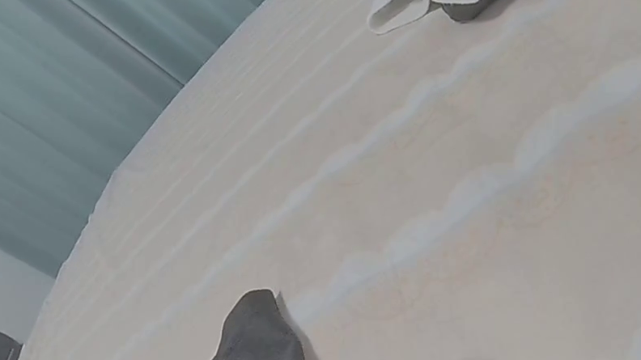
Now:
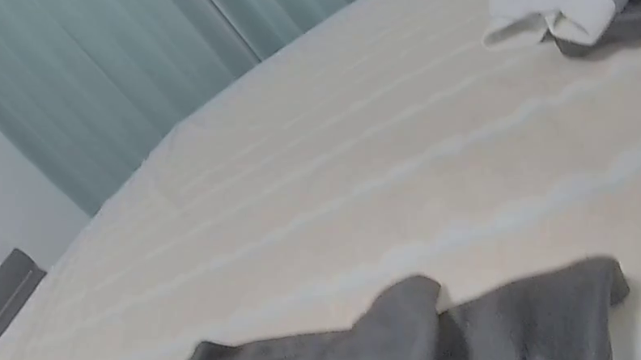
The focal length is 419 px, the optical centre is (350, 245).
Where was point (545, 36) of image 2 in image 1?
[430, 3]
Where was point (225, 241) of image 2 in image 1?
[151, 305]
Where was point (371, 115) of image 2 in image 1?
[270, 134]
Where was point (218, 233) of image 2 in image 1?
[146, 296]
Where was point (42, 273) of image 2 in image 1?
[19, 353]
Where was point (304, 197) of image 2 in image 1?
[213, 245]
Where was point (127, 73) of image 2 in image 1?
[57, 130]
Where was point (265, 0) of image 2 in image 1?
[174, 25]
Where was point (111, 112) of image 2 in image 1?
[51, 172]
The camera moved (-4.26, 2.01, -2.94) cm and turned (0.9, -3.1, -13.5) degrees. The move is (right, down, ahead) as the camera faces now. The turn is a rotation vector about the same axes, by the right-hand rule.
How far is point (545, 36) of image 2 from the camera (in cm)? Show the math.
Match in image 1: (430, 3)
Lens distortion: too large to triangulate
Depth ≈ 26.8 cm
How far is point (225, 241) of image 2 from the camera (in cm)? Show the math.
Match in image 1: (151, 305)
Lens distortion: too large to triangulate
Depth ≈ 35.8 cm
